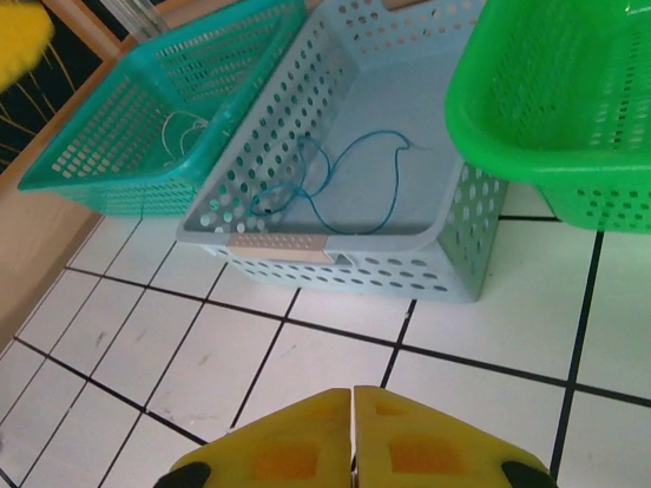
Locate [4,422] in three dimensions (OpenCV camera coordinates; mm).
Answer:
(-323, 180, 477)

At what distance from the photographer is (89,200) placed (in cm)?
54.0

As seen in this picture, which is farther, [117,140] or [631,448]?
[117,140]

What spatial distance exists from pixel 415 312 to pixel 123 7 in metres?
0.68

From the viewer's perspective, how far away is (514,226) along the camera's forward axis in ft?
0.96

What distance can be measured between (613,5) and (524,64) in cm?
11.6

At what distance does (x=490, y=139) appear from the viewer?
8.41 inches

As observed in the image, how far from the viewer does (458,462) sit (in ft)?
0.22

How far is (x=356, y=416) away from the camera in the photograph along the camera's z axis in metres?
0.08

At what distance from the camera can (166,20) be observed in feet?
2.42

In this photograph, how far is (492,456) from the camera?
2.49 inches

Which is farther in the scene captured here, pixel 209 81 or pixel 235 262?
pixel 209 81

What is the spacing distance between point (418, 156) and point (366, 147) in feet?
0.19

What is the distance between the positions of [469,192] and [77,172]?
20.86 inches

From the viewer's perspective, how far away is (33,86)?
64.3 cm

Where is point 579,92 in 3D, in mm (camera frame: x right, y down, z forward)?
(175, -104, 312)

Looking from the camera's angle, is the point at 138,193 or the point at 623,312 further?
the point at 138,193

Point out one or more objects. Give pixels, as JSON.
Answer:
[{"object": "blue cable", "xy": [342, 171]}]
